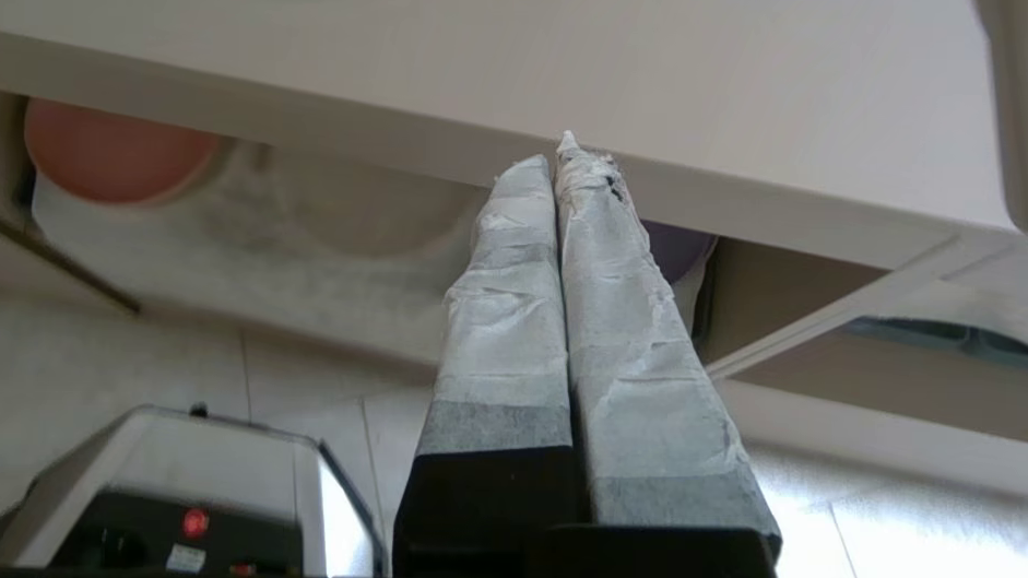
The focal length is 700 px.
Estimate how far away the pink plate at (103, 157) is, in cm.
69.6
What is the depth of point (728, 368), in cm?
71.8
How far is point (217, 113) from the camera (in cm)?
36.6
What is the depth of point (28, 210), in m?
0.769
